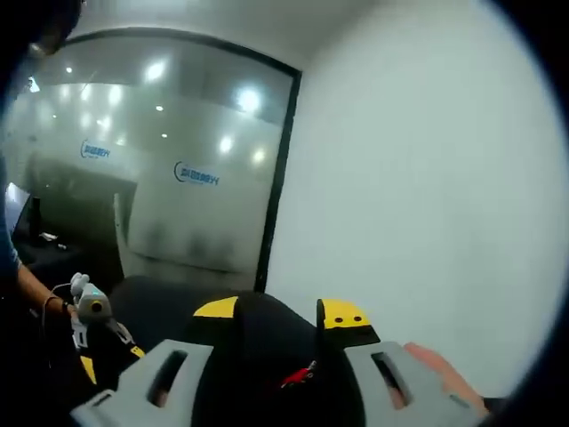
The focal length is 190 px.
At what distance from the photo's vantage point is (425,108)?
35.2 cm

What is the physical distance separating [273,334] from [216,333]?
0.525 metres

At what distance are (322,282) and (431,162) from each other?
505mm

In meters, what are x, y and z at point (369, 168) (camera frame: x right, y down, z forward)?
(0.270, -0.137, 0.531)

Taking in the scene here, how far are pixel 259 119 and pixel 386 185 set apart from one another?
882 millimetres

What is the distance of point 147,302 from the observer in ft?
1.444

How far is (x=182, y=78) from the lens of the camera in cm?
81.8

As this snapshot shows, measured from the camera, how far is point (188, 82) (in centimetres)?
83.7

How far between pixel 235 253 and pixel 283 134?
2.499 ft

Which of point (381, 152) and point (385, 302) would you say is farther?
point (381, 152)

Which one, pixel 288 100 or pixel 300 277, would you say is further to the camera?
pixel 288 100

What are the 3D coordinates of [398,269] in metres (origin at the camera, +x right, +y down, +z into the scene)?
(0.283, 0.140, 0.379)

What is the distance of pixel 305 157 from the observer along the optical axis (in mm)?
892

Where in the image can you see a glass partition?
(160, 178)

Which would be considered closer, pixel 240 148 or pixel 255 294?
pixel 255 294

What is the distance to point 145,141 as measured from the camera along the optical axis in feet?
2.435

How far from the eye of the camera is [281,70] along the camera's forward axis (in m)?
1.156

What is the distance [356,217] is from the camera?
21.53 inches
